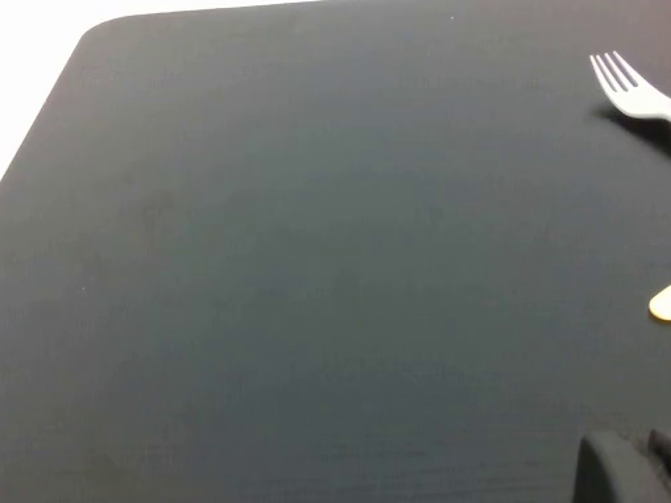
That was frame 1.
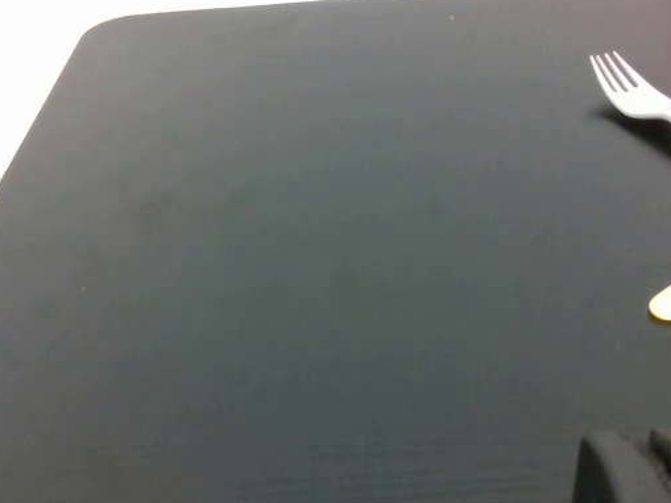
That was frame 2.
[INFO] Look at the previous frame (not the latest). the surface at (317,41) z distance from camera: 51.1 cm.
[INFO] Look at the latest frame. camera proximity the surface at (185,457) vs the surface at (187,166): The surface at (185,457).
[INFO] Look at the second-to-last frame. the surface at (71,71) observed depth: 51.4 cm.
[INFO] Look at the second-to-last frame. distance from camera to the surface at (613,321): 28.9 cm.
